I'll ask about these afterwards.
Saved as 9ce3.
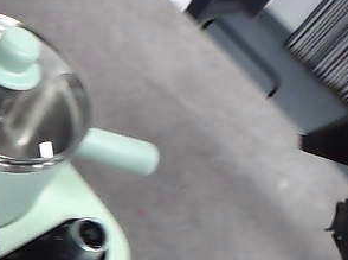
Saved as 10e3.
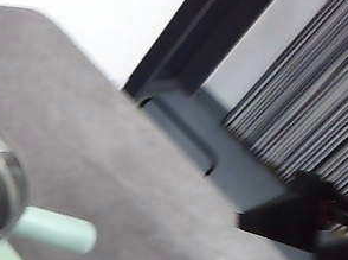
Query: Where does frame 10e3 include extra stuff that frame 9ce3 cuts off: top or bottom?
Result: Top
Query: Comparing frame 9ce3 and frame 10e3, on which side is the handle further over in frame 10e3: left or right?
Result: Left
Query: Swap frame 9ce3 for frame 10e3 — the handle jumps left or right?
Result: Left
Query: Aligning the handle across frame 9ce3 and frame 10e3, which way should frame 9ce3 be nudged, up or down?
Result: Down
